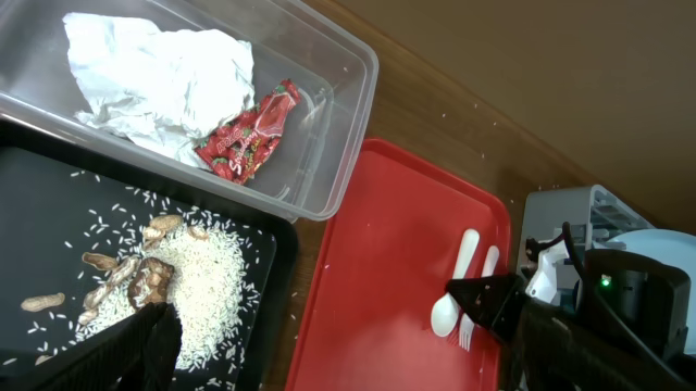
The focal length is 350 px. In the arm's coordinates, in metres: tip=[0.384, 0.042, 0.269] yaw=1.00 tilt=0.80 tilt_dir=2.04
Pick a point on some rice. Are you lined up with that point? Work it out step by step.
Rice: at (201, 270)
Where the gripper would land if lowered vertically: (212, 284)
Gap right in the picture ≈ -0.010 m
Gap up in the picture ≈ 0.012 m
Picture right, in the arm's axes = (cos(yaw), sin(yaw)) = (cos(1.00), sin(1.00)) = (0.540, 0.841)
Picture up, in the arm's axes = (-sin(yaw), cos(yaw)) = (-0.841, 0.540)
Move = gap right · picture right + gap up · picture up = -0.010 · (0.540, 0.841) + 0.012 · (-0.841, 0.540) = (-0.015, -0.002) m
Goal = tip + move = (0.384, 0.042) + (-0.015, -0.002) = (0.369, 0.040) m
Length of the move = √((-0.015)² + (-0.002)²) = 0.015 m
Lined up (within 0.02 m)? 0.015 < 0.02, so yes
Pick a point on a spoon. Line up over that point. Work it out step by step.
Spoon: at (445, 316)
Where the gripper would land if lowered vertically: (212, 284)
Gap right in the picture ≈ 0.285 m
Gap up in the picture ≈ -0.043 m
Picture right, in the arm's axes = (cos(yaw), sin(yaw)) = (cos(1.00), sin(1.00)) = (0.540, 0.841)
Picture up, in the arm's axes = (-sin(yaw), cos(yaw)) = (-0.841, 0.540)
Move = gap right · picture right + gap up · picture up = 0.285 · (0.540, 0.841) + (-0.043) · (-0.841, 0.540) = (0.190, 0.216) m
Goal = tip + move = (0.384, 0.042) + (0.190, 0.216) = (0.574, 0.258) m
Length of the move = √(0.190² + 0.216²) = 0.288 m
Lined up before moving (within 0.02 m)? 0.288 ≥ 0.02, so no
